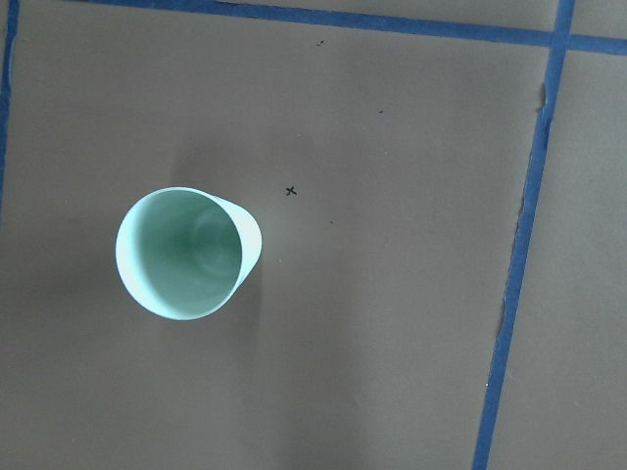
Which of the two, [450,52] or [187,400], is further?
[187,400]

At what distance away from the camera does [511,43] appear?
11.95 inches

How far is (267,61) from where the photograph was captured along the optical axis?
0.324 meters

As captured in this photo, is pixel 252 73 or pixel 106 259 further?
pixel 106 259

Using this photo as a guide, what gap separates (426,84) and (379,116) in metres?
0.038

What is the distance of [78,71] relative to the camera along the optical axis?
1.124 ft

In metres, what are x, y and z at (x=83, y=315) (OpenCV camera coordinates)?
(-0.182, 0.065, 0.357)

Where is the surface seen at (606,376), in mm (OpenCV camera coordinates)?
(203, 99, 313)

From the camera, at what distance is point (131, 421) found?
1.179ft

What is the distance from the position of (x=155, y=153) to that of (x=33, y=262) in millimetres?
135

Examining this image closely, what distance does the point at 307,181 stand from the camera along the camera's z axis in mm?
328

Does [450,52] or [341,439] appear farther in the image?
[341,439]

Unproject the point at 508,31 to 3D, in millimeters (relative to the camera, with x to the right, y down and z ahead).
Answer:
(130, -135, 303)

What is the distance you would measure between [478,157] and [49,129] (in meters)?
0.321

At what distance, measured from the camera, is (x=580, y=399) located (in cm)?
31.6

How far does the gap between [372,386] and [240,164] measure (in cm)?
19.0

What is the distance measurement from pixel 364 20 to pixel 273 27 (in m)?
0.064

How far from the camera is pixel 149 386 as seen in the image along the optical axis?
0.355 metres

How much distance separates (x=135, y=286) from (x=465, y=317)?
0.222m

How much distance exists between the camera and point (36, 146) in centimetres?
35.2

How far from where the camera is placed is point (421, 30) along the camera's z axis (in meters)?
0.310
